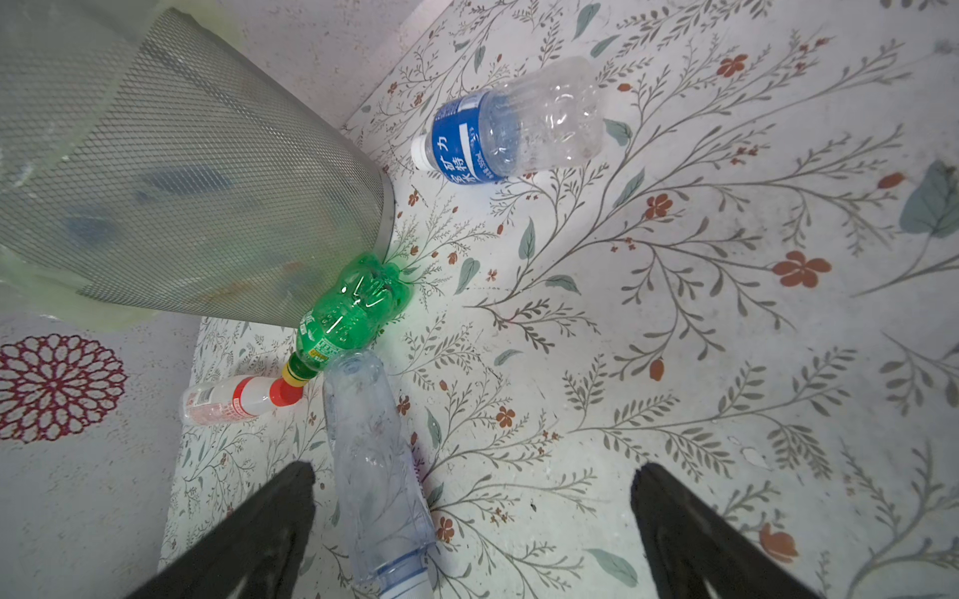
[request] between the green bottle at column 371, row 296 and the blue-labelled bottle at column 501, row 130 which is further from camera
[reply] the green bottle
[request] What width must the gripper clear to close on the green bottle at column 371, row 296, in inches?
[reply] 2.3 inches
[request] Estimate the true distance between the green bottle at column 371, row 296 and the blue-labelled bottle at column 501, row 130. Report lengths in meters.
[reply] 0.169 meters
